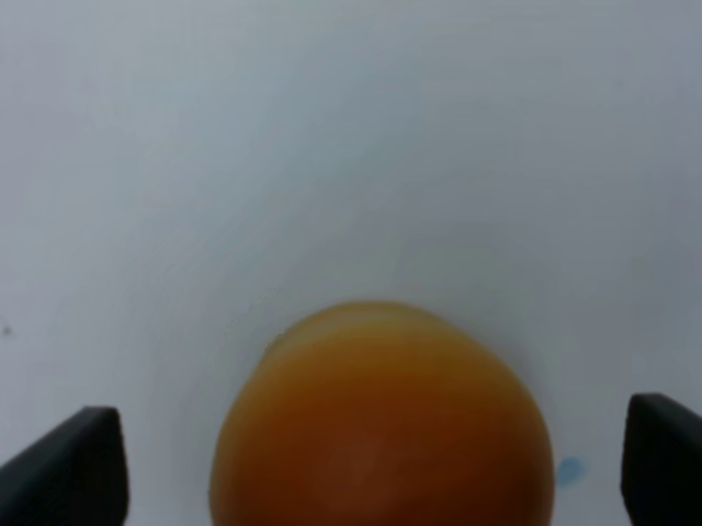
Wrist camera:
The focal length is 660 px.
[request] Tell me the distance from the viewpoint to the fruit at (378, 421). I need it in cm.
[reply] ~11.7 cm
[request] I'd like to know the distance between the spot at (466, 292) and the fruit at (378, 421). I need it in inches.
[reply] ~1.9 in
